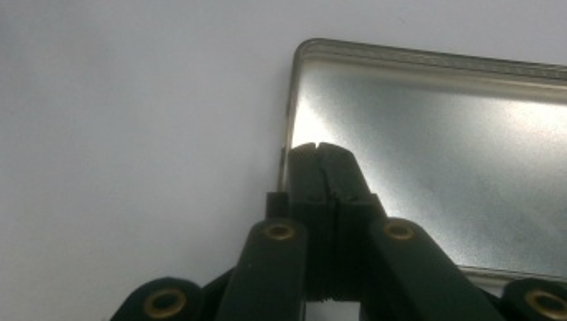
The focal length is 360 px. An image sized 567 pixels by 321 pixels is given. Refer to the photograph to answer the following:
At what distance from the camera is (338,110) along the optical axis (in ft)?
0.42

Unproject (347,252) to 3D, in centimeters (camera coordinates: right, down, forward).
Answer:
(1.3, 1.8, 7.3)

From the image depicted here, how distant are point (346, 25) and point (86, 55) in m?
0.10

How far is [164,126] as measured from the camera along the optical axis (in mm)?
121

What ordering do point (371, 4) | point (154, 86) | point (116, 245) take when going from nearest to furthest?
point (116, 245) → point (154, 86) → point (371, 4)

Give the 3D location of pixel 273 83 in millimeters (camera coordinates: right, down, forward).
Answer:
(-4, -28, 131)

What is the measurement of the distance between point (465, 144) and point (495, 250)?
0.04m

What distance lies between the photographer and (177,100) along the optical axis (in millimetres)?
126

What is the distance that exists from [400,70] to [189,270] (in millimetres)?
103

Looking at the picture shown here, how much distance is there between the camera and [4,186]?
0.11m

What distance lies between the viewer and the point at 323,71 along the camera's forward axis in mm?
134

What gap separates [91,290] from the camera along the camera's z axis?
0.325 ft

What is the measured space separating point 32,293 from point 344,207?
0.290ft

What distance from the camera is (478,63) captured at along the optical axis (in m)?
0.14

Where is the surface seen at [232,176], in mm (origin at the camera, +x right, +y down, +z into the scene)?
(-16, 5, 115)

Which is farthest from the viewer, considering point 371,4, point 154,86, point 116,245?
point 371,4

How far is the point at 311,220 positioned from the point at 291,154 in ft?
0.08

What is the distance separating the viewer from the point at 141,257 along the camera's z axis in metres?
0.10

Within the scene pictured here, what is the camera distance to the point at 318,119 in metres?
0.12

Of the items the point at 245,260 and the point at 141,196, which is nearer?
the point at 245,260

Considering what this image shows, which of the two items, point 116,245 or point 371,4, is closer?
point 116,245

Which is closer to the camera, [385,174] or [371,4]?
[385,174]

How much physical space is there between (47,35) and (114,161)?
6.2 centimetres
